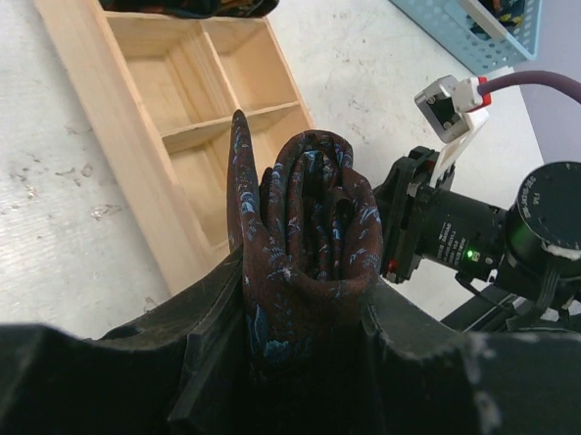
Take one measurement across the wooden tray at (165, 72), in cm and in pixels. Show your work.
Actual size ~ 14.9 cm
Opposite edges: (94, 130), (277, 44)
Apparent size = sqrt((277 - 94)**2 + (130 - 44)**2) = 202 px
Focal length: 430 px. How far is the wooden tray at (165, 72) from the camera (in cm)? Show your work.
Distance = focal length * actual size / apparent size = 430 * 14.9 / 202 = 31.7 cm
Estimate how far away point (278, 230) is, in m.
0.117
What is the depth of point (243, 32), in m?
0.326
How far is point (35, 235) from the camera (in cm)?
28.8
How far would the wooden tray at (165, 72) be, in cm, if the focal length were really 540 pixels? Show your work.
Distance = focal length * actual size / apparent size = 540 * 14.9 / 202 = 39.8 cm
